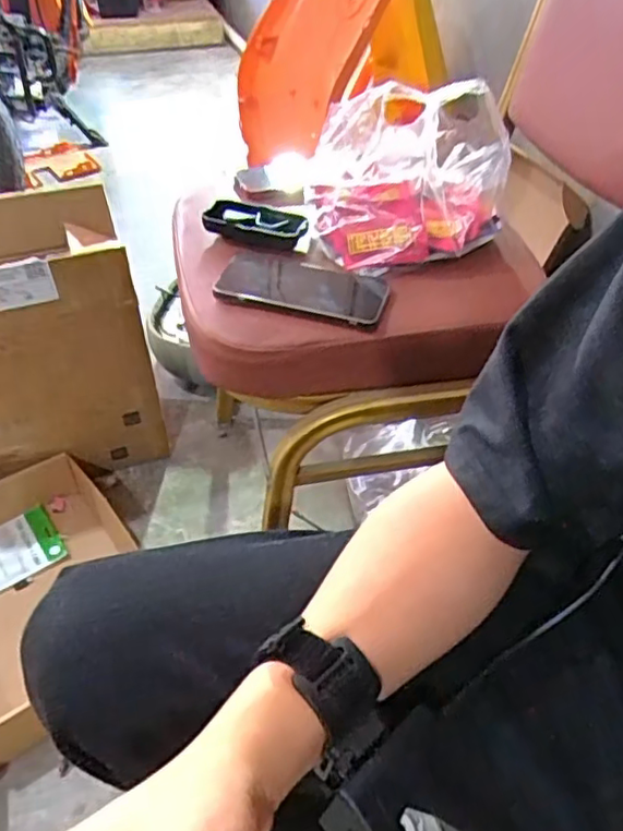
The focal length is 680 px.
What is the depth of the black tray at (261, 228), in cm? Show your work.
Opposite edges: (201, 215), (305, 235)
Real size across the line of sight ≈ 11.6 cm
Size in pixels = √((305 − 201)² + (235 − 215)²) = 106 px
Depth = focal length × real size ÷ size in pixels = 680 × 11.6 ÷ 106 = 74.4 cm
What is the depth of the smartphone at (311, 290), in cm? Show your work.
Opposite edges: (223, 270), (387, 304)
Real size across the line of sight ≈ 16.7 cm
Size in pixels = √((387 − 223)² + (304 − 270)²) = 167 px
Depth = focal length × real size ÷ size in pixels = 680 × 16.7 ÷ 167 = 68.0 cm
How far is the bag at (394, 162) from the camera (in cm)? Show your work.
Opposite edges: (306, 175), (508, 174)
Real size across the line of sight ≈ 21.4 cm
Size in pixels = √((508 − 306)² + (175 − 174)²) = 202 px
Depth = focal length × real size ÷ size in pixels = 680 × 21.4 ÷ 202 = 72.0 cm
